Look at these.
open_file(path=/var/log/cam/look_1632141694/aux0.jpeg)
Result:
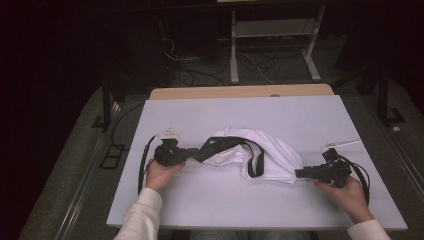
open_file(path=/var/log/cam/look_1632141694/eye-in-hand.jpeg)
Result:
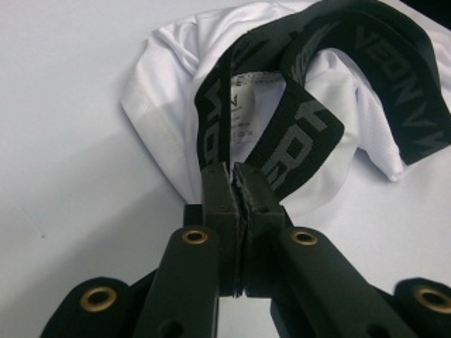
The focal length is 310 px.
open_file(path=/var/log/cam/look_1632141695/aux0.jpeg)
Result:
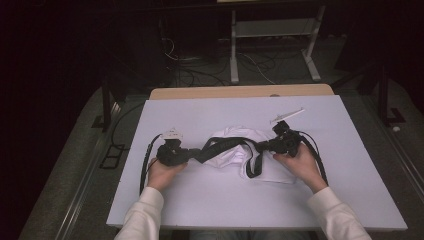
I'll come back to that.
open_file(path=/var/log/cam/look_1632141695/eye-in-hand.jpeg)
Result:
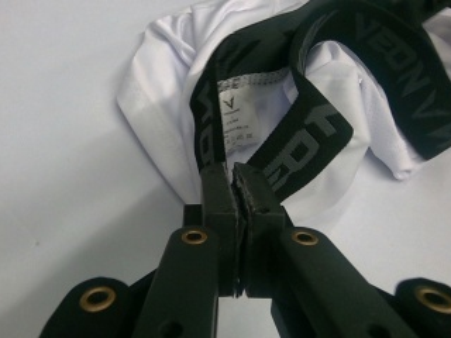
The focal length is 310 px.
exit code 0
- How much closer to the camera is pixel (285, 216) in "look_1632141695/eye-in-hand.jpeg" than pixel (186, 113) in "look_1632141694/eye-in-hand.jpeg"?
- 9.9 centimetres.
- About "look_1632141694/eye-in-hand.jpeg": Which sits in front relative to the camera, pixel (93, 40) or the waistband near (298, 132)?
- The waistband near (298, 132).
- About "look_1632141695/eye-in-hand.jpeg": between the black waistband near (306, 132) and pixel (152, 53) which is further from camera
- Pixel (152, 53).
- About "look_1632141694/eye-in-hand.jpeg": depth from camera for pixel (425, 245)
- Approximately 20.3 centimetres.
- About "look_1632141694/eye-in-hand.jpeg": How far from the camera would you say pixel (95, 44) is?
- Approximately 20.8 centimetres.
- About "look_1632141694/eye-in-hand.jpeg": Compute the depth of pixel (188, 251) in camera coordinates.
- Approximately 6.6 centimetres.
